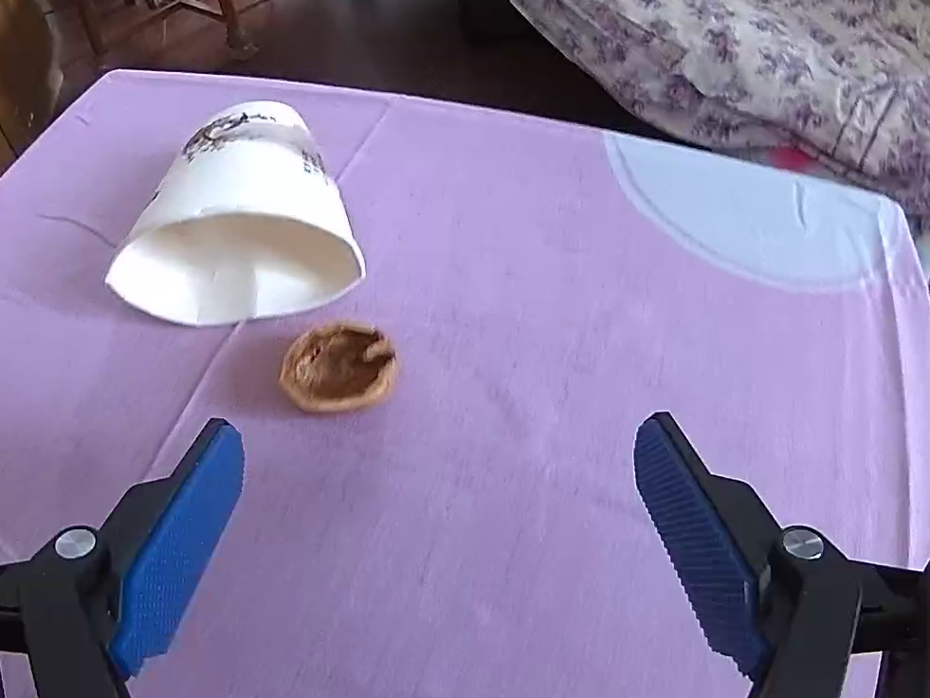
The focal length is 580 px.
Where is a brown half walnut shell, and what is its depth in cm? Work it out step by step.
Position in the image: (341, 366)
Edges: (279, 374), (395, 359)
Size in pixels = sqrt((395 - 279)^2 + (374 - 359)^2) = 117 px
True size ≈ 3.5 cm
Distance from the camera = focal length * true size / size in pixels = 580 * 3.5 / 117 = 17.4 cm
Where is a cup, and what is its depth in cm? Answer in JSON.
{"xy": [246, 165], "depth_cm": 18.7}
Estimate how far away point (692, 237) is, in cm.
21.3
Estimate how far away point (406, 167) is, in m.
0.25
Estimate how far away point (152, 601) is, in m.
0.07
